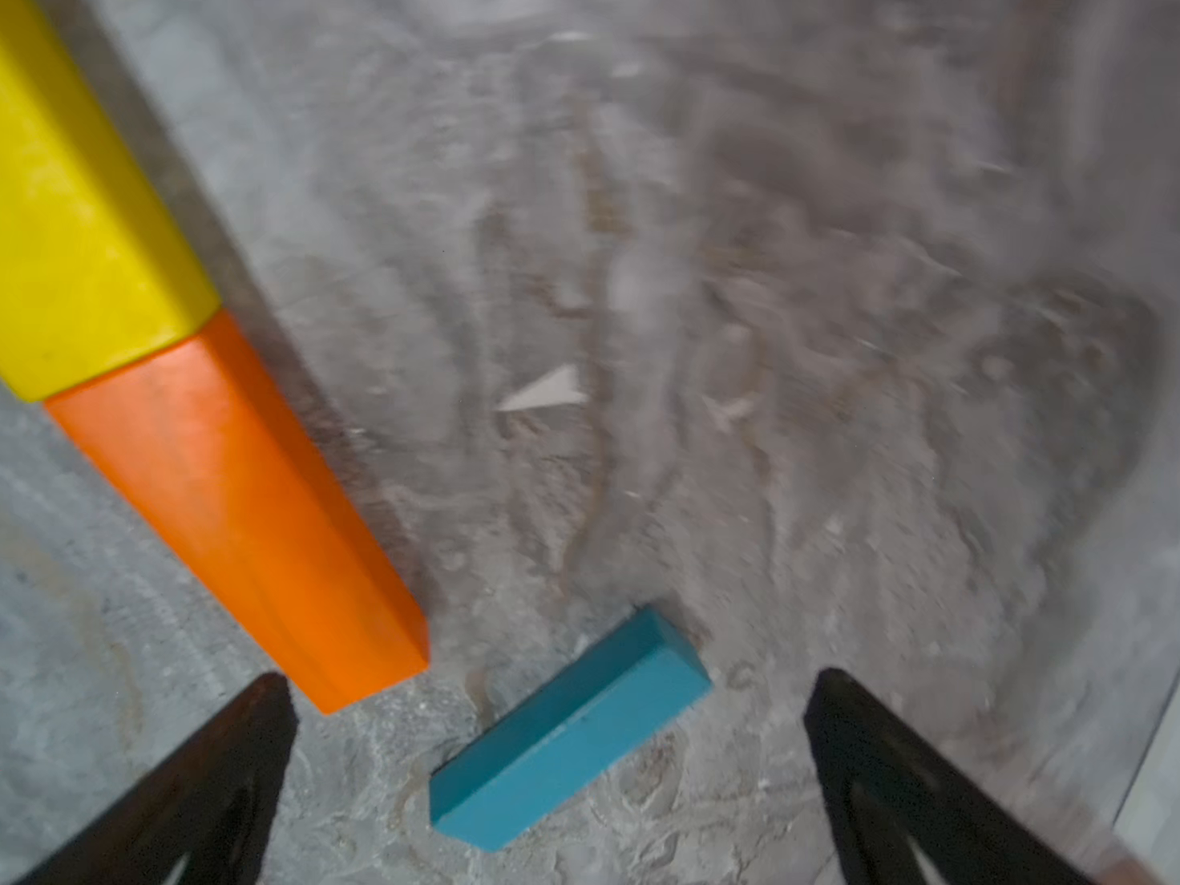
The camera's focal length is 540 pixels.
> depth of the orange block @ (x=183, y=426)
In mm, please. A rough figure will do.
92 millimeters.
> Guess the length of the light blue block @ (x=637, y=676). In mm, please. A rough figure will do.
91 millimeters.
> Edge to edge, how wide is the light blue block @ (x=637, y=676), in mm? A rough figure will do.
31 millimeters.
